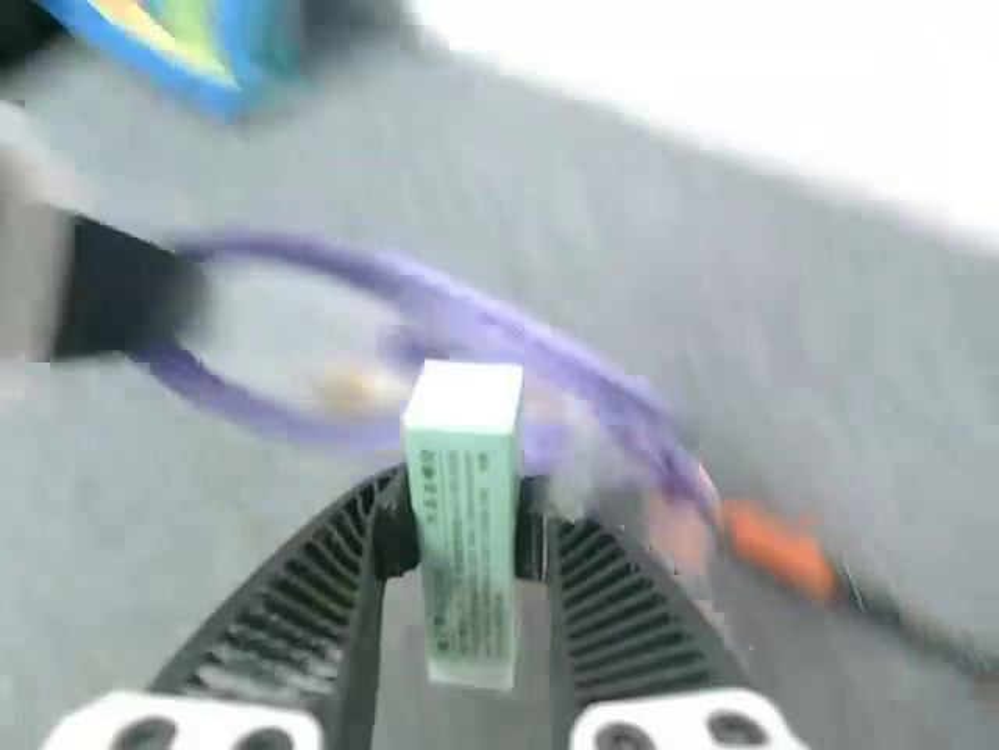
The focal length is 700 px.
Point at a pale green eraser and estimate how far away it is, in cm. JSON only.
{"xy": [462, 413], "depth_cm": 11.7}
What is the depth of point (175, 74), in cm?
50.5
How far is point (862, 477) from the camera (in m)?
0.322
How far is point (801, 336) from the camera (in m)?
0.369
